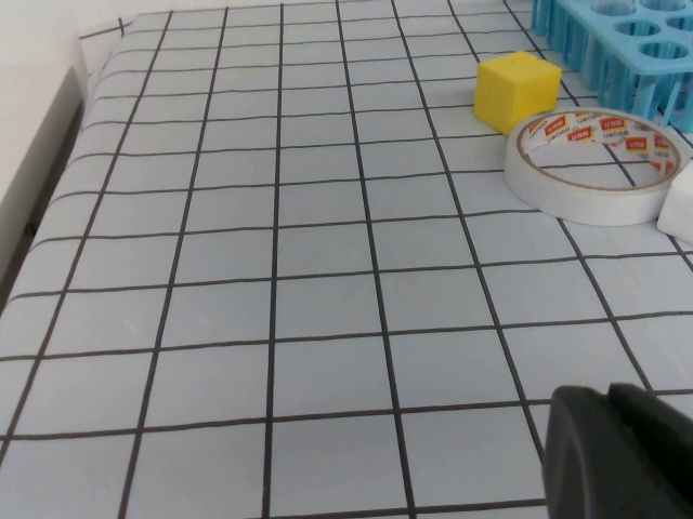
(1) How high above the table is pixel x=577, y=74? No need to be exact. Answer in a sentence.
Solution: It's 0mm up.
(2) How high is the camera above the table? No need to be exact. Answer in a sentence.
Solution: It's 207mm up.
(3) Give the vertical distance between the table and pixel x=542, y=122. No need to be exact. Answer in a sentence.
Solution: It's 17mm up.
